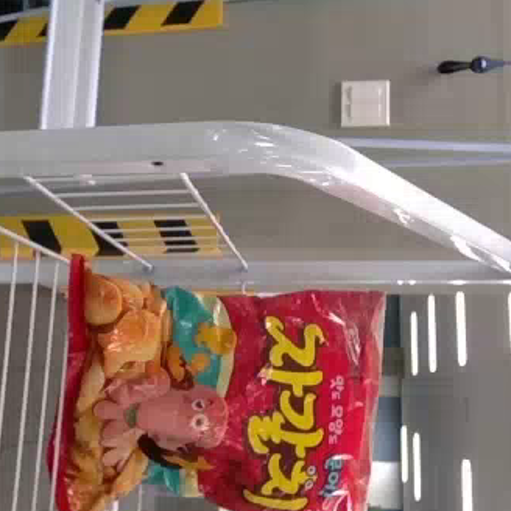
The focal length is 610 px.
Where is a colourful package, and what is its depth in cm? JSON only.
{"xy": [240, 390], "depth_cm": 37.9}
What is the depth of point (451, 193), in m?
1.44
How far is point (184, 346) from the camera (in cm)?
39.1
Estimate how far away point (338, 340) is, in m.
0.41
